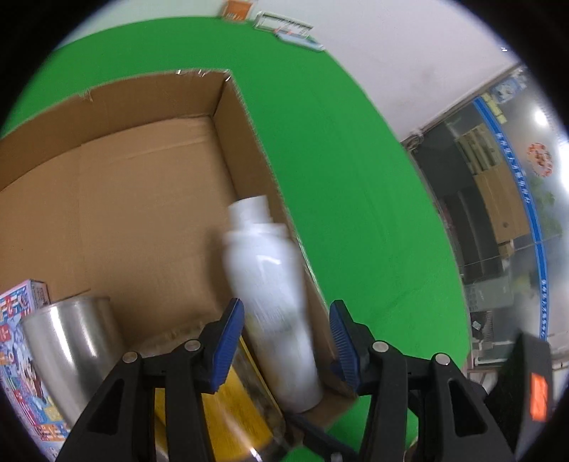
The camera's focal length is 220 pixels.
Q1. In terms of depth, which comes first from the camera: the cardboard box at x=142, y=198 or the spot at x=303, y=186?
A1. The cardboard box at x=142, y=198.

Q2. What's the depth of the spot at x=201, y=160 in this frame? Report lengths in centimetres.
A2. 22 cm.

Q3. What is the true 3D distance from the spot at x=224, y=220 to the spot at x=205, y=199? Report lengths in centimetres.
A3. 3 cm.

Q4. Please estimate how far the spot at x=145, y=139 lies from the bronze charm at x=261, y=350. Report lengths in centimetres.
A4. I can't answer that: there isn't a bronze charm in the photo.

